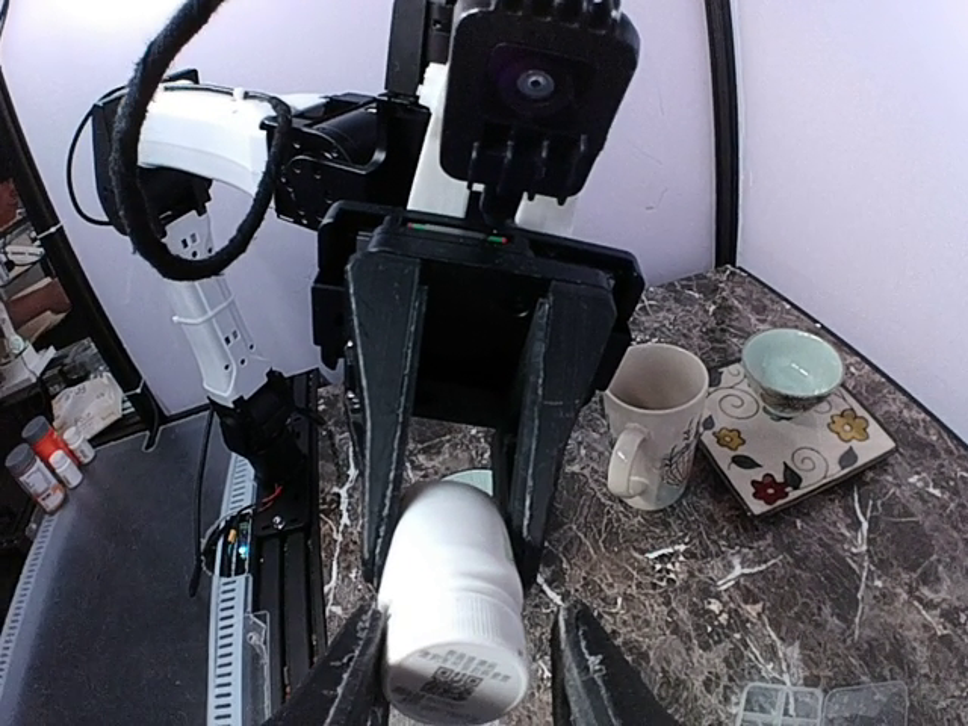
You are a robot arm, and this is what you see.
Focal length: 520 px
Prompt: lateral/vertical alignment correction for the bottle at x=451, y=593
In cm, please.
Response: 0.4 left, 1.7 up

